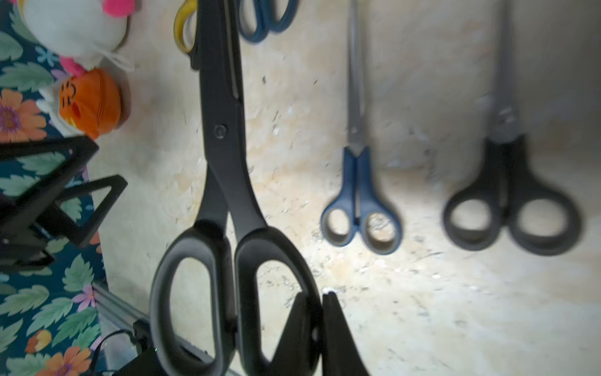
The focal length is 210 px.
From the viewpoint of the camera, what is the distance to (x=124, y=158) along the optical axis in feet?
1.10

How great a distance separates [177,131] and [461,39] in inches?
11.30

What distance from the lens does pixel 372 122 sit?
15.5 centimetres

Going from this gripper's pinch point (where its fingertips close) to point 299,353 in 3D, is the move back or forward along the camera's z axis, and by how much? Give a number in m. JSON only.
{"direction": "back", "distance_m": 0.034}

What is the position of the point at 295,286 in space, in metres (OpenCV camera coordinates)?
(-0.009, 0.094, 0.210)

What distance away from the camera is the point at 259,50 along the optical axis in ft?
0.62

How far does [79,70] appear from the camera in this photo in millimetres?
278

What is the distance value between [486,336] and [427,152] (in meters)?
0.12

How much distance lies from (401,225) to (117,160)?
43.1 cm

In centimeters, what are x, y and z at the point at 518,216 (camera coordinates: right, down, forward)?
(12.5, 1.7, 12.3)

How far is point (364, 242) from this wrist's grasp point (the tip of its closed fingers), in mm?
84

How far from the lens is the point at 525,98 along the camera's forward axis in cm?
11.6

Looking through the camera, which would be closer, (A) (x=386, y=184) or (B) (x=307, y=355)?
(B) (x=307, y=355)

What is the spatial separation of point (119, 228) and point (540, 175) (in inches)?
21.58

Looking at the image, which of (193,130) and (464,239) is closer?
(464,239)

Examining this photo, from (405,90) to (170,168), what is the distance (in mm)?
287

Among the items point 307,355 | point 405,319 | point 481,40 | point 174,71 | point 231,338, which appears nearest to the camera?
point 307,355

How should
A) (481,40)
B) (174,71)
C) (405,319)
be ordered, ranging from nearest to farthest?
(481,40)
(405,319)
(174,71)

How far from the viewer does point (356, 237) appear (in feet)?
0.57

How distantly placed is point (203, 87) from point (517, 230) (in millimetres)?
180

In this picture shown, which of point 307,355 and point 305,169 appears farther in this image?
point 305,169

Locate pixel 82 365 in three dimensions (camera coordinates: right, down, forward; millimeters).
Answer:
(-568, 427, 537)

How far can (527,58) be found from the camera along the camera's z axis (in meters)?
0.11

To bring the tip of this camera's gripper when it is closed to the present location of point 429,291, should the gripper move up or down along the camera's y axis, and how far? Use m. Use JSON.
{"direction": "down", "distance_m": 0.022}

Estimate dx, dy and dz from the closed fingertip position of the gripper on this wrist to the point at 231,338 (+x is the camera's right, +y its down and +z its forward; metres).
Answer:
(-0.032, 0.011, -0.004)

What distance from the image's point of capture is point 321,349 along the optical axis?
0.247 ft

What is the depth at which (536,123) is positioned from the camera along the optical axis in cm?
11.6
